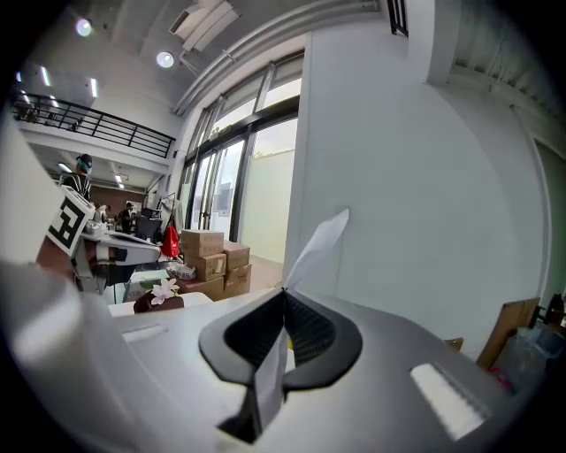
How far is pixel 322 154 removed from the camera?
85.6 cm

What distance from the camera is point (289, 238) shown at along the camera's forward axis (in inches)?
36.06

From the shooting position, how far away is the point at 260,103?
168.3 centimetres

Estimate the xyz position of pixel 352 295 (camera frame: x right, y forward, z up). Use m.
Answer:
(0.399, 0.693, -0.421)

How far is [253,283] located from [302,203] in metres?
1.165

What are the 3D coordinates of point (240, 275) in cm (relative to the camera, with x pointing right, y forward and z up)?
(-41.1, 113.9, -46.7)

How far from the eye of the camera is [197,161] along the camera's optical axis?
246.1 cm

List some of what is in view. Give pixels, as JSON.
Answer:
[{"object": "sheet", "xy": [316, 247]}]

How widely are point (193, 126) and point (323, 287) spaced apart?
4.855 m

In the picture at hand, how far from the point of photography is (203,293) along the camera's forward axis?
78.8 cm

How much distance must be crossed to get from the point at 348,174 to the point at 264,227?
0.996 metres

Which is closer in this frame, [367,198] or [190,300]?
[190,300]

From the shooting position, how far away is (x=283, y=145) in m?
1.432

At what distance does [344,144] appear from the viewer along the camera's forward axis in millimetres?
779

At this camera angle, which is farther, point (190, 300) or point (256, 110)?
point (256, 110)

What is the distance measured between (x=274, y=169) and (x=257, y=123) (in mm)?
855

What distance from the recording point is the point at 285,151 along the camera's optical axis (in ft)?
4.605

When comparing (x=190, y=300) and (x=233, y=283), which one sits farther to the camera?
(x=233, y=283)
